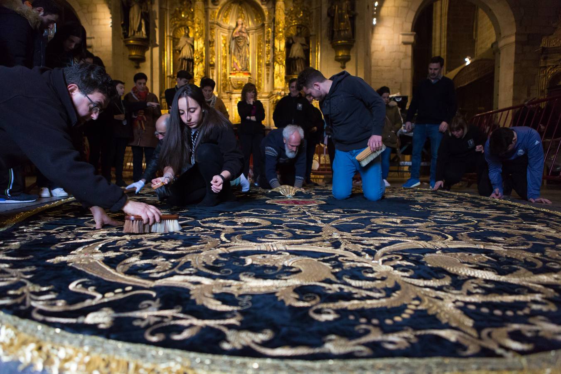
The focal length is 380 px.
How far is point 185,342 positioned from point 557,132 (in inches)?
277

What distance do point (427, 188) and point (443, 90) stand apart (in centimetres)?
155

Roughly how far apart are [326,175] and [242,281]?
7740 mm

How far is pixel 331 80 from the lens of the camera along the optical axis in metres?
4.18

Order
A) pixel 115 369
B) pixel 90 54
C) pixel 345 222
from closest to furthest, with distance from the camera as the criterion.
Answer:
pixel 115 369 < pixel 345 222 < pixel 90 54

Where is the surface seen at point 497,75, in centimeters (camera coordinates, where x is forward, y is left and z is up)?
(1148, -650, 333)

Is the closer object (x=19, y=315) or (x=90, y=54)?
(x=19, y=315)

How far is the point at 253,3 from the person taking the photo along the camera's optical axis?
11422 mm

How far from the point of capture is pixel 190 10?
11.1m

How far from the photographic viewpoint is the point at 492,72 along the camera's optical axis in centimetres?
1467

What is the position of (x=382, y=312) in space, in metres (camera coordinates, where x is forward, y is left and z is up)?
(1.17, -0.31, -0.38)

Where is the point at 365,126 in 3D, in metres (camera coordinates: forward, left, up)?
(4.09, -0.91, 0.65)

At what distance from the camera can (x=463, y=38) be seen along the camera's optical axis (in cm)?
1823

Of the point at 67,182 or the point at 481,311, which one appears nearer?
the point at 481,311

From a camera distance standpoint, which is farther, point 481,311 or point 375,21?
point 375,21

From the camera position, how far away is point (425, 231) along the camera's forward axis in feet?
7.81

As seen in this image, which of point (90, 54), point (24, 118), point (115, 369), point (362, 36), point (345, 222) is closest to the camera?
point (115, 369)

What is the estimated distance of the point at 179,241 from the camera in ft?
6.75

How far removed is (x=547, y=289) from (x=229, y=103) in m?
10.6

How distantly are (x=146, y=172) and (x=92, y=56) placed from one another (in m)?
2.49

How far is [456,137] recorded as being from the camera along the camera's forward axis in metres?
5.36

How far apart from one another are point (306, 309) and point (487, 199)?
3.65 meters

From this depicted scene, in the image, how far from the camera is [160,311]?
3.80 ft
